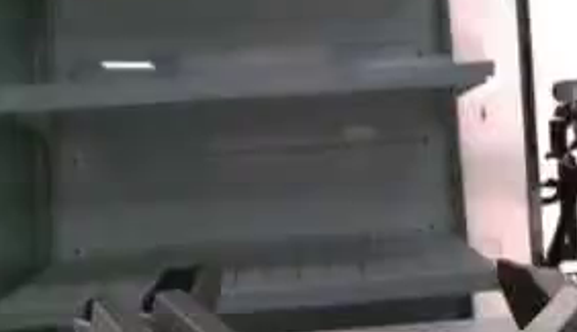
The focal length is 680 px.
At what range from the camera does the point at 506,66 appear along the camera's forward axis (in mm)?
1652

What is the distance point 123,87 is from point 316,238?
1.930 feet

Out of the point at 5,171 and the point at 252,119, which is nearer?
the point at 5,171

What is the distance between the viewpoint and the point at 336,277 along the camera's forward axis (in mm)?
1211

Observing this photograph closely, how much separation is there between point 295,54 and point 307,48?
0.107ft

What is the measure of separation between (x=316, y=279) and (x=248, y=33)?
0.61m

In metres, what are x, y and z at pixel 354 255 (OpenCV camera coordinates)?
(0.134, 0.174, 1.357)

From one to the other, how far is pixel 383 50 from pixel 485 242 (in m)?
0.50

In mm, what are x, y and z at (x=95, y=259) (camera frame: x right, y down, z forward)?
(-412, 196, 1489)

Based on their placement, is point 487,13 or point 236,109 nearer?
point 236,109

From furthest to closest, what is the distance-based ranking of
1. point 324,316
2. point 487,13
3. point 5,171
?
point 487,13 → point 324,316 → point 5,171

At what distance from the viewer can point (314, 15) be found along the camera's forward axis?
5.032 feet

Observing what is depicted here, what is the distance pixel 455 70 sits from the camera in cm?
115.7

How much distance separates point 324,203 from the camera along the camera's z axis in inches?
59.81

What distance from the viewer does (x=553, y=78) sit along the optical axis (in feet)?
5.56

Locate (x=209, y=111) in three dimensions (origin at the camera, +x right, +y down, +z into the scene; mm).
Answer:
(-172, -123, 1505)

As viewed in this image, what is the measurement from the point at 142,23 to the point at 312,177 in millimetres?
517

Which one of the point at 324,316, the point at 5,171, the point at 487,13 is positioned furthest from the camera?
the point at 487,13

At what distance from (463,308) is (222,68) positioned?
756mm

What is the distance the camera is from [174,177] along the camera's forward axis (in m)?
1.51

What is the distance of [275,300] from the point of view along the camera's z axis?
3.845 ft

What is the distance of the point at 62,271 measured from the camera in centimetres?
139.8
